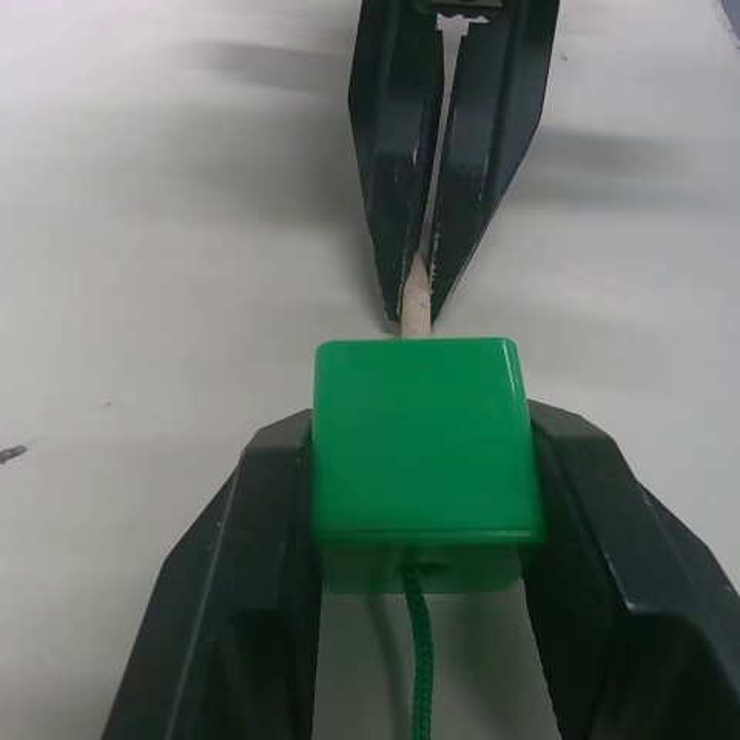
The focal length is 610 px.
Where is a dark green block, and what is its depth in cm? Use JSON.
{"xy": [424, 440], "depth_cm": 7.6}
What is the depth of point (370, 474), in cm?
7.4
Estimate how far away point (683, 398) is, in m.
0.11
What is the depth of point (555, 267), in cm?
12.8
